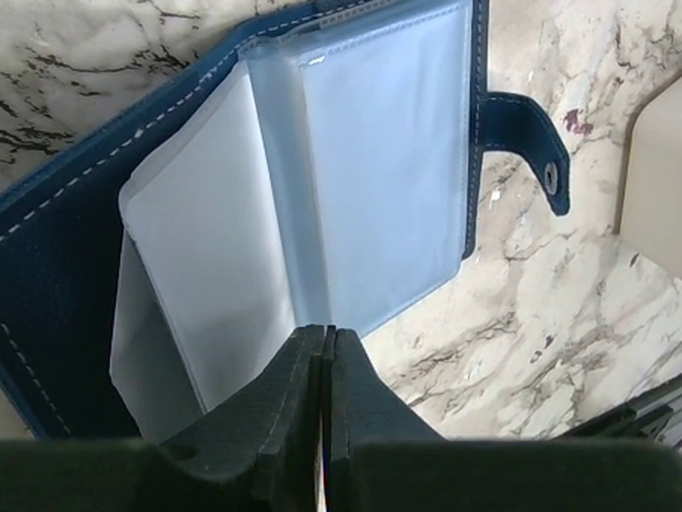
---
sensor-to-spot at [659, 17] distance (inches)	9.4
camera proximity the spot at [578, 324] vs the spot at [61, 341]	spot at [61, 341]
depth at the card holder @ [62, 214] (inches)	4.4
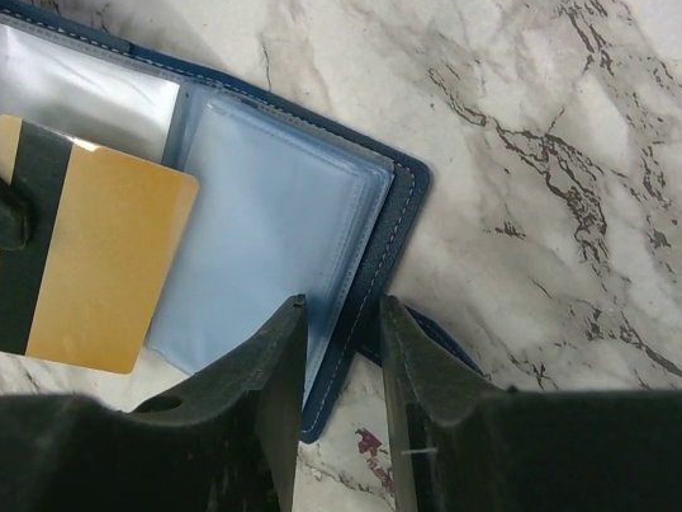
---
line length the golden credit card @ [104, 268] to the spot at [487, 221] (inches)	4.7
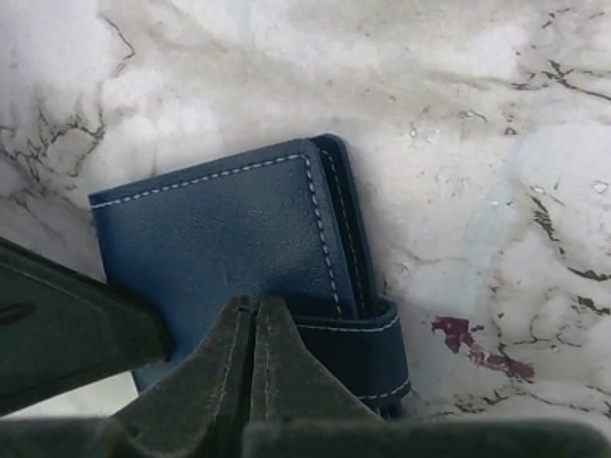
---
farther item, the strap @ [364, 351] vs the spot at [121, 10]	spot at [121, 10]
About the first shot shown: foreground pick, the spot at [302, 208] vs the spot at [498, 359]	spot at [302, 208]
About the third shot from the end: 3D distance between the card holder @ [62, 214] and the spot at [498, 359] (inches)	9.0
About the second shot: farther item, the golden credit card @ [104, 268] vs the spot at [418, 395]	golden credit card @ [104, 268]
